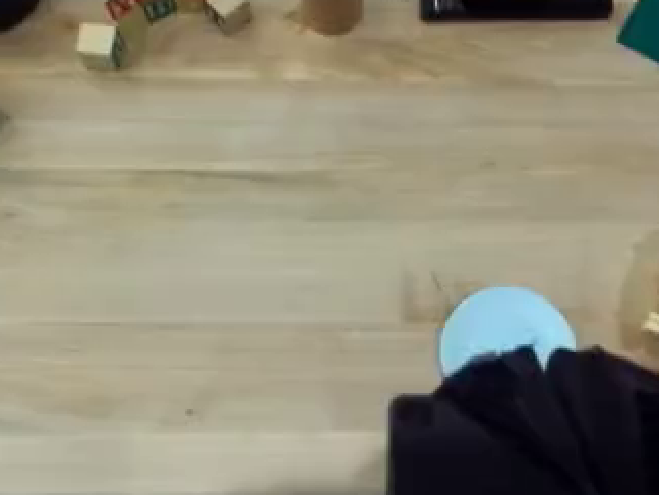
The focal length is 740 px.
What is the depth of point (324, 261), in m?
0.641
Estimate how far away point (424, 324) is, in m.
0.631
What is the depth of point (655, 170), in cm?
67.7
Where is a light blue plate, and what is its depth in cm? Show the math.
Position in the image: (505, 320)
Opposite edges: (441, 334), (566, 321)
Span in the image = √((566 − 441)² + (334 − 321)²) = 126 px
Actual span ≈ 10.8 cm
Depth = focal length × actual span / span in the image = 740 × 10.8 / 126 = 63.4 cm
